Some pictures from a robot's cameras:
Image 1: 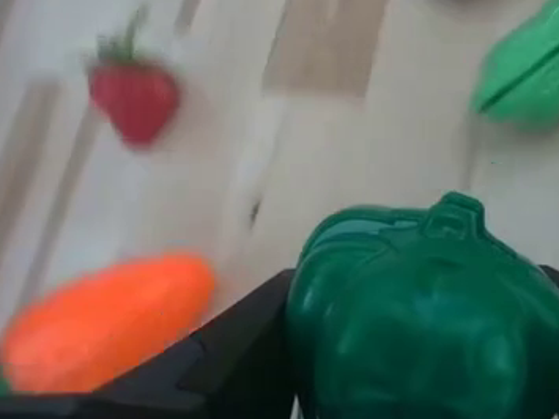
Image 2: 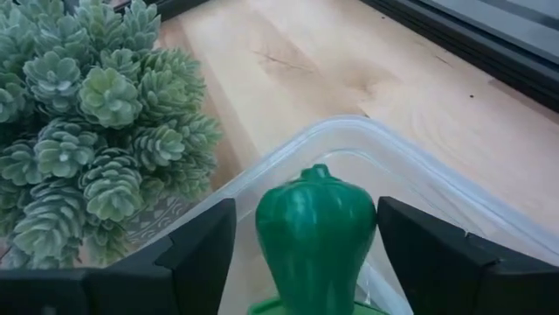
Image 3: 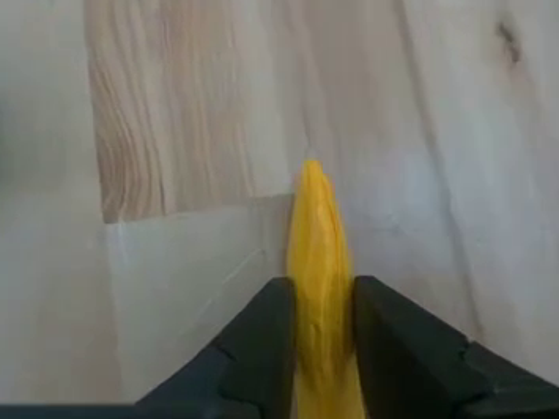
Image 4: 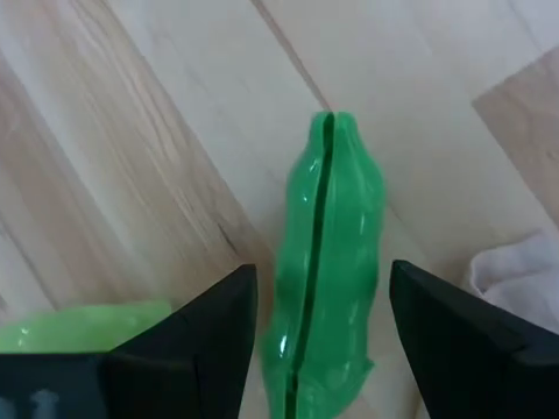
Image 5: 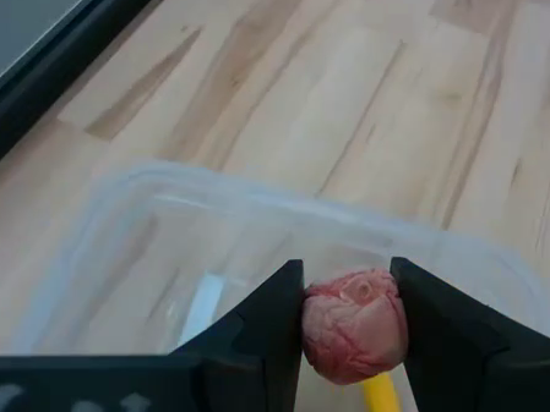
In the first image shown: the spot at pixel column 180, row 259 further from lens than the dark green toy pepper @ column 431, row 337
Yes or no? yes
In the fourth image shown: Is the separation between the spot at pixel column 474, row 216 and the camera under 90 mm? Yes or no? no
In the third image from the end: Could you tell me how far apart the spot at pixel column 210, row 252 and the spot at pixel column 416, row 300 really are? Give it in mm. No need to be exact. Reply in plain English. About 47 mm apart.
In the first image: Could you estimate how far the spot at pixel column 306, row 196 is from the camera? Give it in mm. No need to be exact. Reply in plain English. Approximately 189 mm.
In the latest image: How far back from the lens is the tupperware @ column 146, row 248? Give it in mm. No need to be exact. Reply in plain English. 215 mm from the camera.
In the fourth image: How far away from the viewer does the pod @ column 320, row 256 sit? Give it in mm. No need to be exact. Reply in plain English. It's about 102 mm away.
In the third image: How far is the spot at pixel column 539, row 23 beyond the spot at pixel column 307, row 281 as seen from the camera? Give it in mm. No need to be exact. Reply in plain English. Something like 21 mm.
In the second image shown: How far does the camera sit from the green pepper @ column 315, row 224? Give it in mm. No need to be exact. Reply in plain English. Around 93 mm.
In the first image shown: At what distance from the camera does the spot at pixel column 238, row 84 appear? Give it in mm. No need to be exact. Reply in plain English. Roughly 216 mm.
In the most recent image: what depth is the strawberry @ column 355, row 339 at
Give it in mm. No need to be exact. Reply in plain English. About 83 mm.
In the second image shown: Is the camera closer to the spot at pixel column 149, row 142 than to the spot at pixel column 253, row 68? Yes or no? yes
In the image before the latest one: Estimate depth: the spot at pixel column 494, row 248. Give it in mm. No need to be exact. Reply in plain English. 120 mm.
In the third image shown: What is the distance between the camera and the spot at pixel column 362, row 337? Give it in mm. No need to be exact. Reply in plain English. I'd say 94 mm.
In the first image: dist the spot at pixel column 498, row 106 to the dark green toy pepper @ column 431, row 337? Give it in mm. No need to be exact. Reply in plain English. Approximately 93 mm.
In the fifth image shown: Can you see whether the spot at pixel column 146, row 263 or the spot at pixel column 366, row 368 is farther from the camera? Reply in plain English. The spot at pixel column 146, row 263 is the more distant one.
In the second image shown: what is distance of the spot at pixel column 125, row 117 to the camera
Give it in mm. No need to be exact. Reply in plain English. Close to 104 mm.
